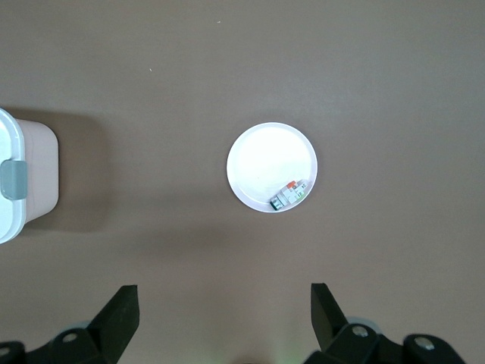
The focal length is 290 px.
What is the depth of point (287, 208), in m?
0.603
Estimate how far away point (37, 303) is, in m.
0.679
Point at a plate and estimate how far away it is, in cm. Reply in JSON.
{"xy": [262, 162], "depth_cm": 61.3}
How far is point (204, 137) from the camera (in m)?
0.613
